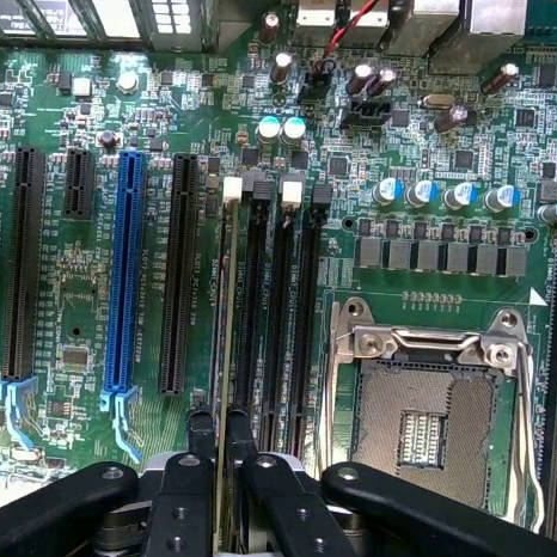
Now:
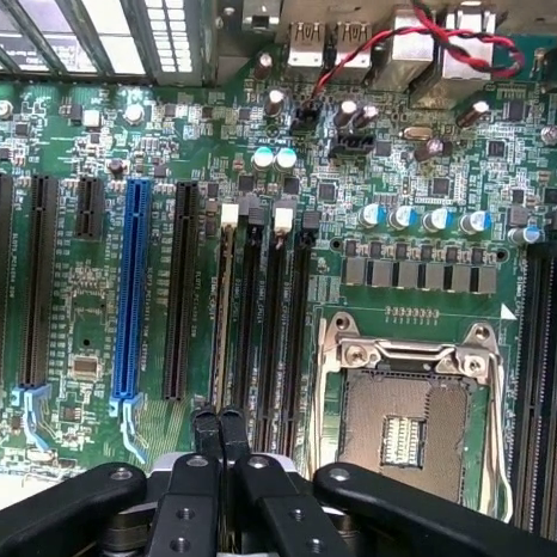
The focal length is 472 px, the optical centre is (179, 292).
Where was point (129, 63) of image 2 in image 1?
[123, 25]
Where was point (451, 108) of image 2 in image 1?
[475, 73]
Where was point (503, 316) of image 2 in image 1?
[533, 301]
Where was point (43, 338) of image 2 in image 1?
[29, 327]
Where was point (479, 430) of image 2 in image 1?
[506, 427]
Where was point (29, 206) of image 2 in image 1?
[13, 182]
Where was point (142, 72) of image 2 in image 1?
[137, 35]
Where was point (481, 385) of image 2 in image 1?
[508, 377]
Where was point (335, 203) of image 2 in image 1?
[347, 179]
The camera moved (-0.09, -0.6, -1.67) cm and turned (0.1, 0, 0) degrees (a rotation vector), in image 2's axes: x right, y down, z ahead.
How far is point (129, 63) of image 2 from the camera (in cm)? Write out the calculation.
Match in image 1: (123, 25)
Lens distortion: small
With the camera's turn undone = (123, 25) rotated by (-0.1, 0, 0) degrees = (123, 26)
Disparity in y = 26 - 63 = -37 px
Pixels from centre = 26 - 292 = -266 px
Depth = (focal length * move down - pixels from centre * move ahead) / disparity = (472 * (-0.6) - (-266) * (-1.67)) / (-37) = (-283.2 - 444.22) / (-37) = -727.42 / (-37) = 19.7 cm
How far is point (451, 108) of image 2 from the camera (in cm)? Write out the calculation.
Match in image 1: (475, 73)
Lens distortion: small
With the camera's turn undone = (475, 73) rotated by (-0.1, 0, 0) degrees = (475, 74)
Disparity in y = 74 - 108 = -34 px
Pixels from centre = 74 - 292 = -218 px
Depth = (focal length * move down - pixels from centre * move ahead) / disparity = (472 * (-0.6) - (-218) * (-1.67)) / (-34) = (-283.2 - 364.06) / (-34) = -647.26 / (-34) = 19.0 cm
